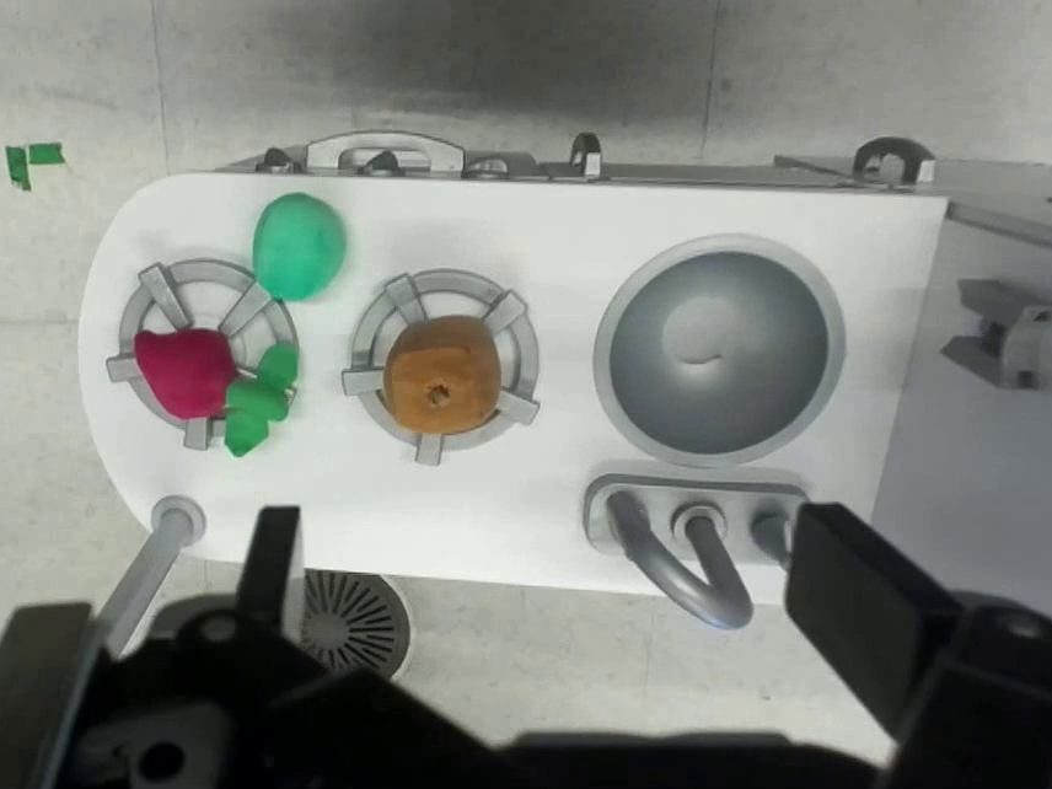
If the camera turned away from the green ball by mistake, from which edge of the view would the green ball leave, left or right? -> left
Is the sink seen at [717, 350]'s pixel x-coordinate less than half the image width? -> no
